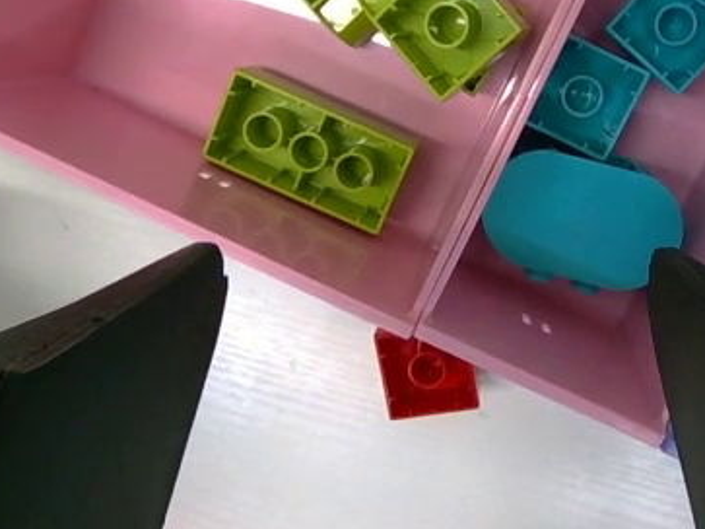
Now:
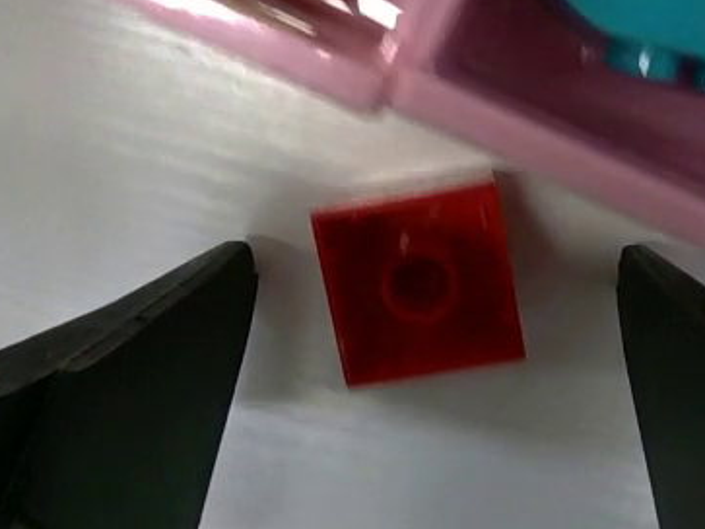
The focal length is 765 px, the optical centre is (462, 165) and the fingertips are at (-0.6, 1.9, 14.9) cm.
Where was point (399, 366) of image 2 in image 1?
[416, 410]
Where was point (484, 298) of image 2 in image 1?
[458, 378]
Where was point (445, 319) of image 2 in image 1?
[439, 388]
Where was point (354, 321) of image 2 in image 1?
[394, 386]
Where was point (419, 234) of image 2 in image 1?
[426, 348]
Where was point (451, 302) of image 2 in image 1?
[442, 381]
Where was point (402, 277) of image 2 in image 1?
[418, 366]
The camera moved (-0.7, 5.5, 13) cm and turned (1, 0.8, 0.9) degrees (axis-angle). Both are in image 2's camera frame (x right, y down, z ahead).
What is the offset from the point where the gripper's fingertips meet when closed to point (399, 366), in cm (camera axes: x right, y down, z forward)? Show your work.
Match in image 1: (416, 410)
Lens distortion: small
Corrected for the turn = (416, 410) rotated by (-1, -0.8, -0.9) degrees = (409, 426)
Shift in y = 426 - 366 = 60 px
Pixels from centre = 426 - 165 = 261 px
Depth = (focal length * move down - pixels from centre * move ahead) / shift = (765 * 5.5 - 261 * 13) / 60 = (4207.5 - 3393) / 60 = 814.5 / 60 = 13.6 cm
Right of the camera = (x - centre x) * depth / focal length = (399 - 462) * 13.6 / 765 = -1.1 cm
Down from the camera = (y - centre y) * depth / focal length = (366 - 165) * 13.6 / 765 = 3.6 cm
From the fingertips = (right, down, depth) - fingertips = (-1.1, 3.6, 13.6) - (-0.6, 1.9, 14.9) = (-0.5, 1.7, -1.3) cm
Would the fingertips close on that exact spot? yes
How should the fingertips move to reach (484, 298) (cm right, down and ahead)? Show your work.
Match in image 1: (458, 378)
Lens distortion: small
Corrected for the turn = (458, 378) rotated by (-1, -0.8, -0.9) degrees = (451, 393)
Shift in y = 393 - 298 = 95 px
Pixels from centre = 393 - 165 = 228 px
Depth = (focal length * move down - pixels from centre * move ahead) / shift = (765 * 5.5 - 228 * 13) / 95 = (4207.5 - 2964) / 95 = 1243.5 / 95 = 13.1 cm
Right of the camera = (x - centre x) * depth / focal length = (484 - 462) * 13.1 / 765 = 0.4 cm
Down from the camera = (y - centre y) * depth / focal length = (298 - 165) * 13.1 / 765 = 2.3 cm
From the fingertips = (right, down, depth) - fingertips = (0.4, 2.3, 13.1) - (-0.6, 1.9, 14.9) = (1.0, 0.4, -1.8) cm
Would the fingertips close on that exact spot? maybe
